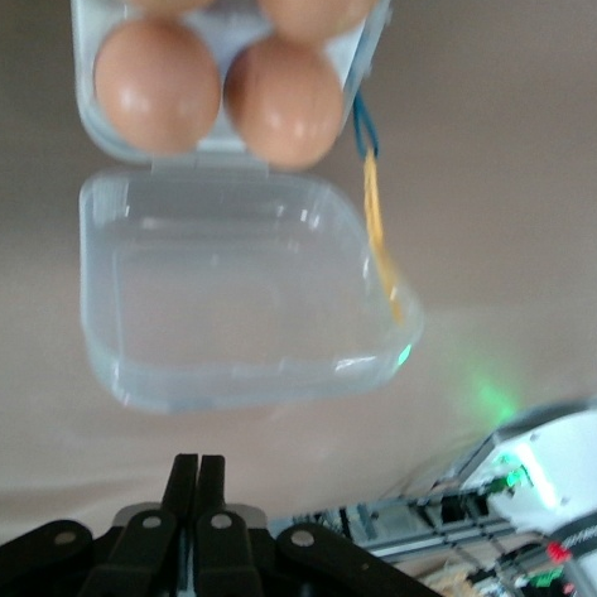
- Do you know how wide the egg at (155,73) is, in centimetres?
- 4.4 cm.
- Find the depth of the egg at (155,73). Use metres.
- 0.159 m.
